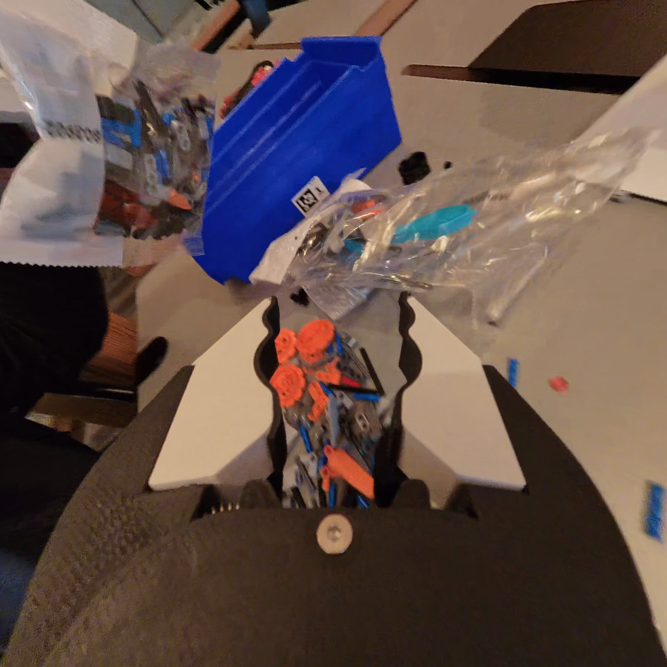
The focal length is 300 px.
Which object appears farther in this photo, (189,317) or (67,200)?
(189,317)

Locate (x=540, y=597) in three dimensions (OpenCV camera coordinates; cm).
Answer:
(3.0, 3.8, 4.3)

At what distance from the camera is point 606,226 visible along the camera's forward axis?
0.654 ft

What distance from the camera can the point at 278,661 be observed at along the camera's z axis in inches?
1.53

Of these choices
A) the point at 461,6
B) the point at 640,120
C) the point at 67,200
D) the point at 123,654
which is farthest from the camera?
the point at 461,6

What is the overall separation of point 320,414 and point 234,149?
42.9cm

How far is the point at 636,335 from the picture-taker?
6.59 inches

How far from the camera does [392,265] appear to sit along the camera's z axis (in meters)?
0.159

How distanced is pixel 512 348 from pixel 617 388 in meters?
0.055

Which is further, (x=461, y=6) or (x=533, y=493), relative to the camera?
(x=461, y=6)

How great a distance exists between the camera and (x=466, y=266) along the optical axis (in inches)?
6.93

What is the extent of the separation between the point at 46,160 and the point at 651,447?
30.6cm

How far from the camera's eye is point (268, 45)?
831 mm

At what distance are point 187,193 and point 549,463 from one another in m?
0.232

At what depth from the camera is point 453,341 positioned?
0.330 feet

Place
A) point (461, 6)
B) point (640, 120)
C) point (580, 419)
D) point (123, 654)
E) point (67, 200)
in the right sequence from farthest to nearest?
point (461, 6), point (640, 120), point (580, 419), point (67, 200), point (123, 654)

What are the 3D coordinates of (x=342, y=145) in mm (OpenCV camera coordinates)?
(10, -208, 326)

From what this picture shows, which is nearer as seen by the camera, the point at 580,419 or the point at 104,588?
the point at 104,588

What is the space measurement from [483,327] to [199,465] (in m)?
0.206

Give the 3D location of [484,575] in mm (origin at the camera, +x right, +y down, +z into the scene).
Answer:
(23, 36, 46)

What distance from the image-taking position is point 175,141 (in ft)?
0.571

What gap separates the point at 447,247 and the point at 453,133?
0.790 feet

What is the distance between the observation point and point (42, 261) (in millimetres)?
159
